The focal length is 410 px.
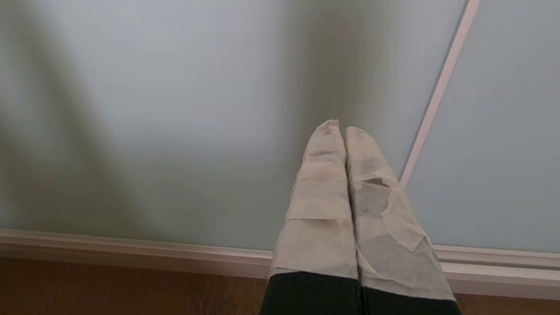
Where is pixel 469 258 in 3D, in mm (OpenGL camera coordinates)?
(374, -199, -779)

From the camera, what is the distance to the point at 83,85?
0.52 meters

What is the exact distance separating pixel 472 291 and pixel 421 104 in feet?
1.80

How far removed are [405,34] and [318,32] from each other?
0.305ft

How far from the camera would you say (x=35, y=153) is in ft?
2.08

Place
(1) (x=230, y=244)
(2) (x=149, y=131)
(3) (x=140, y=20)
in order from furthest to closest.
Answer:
1. (1) (x=230, y=244)
2. (2) (x=149, y=131)
3. (3) (x=140, y=20)

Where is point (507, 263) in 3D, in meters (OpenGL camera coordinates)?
(0.449, -0.210, -0.776)

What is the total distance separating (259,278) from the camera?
0.85 metres

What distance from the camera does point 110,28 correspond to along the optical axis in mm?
455

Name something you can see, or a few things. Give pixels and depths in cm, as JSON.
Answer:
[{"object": "brown wood floor", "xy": [84, 304], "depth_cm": 81.3}, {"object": "door", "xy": [148, 56], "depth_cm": 47.9}]

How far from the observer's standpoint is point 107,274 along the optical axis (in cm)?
85.6

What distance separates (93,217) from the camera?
0.78 meters

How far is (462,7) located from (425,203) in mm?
351

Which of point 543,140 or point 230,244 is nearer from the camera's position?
point 543,140

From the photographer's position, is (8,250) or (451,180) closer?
(451,180)

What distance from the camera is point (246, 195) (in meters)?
0.68

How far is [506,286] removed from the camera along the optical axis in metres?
0.83

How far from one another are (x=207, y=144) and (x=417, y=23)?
32.2 cm
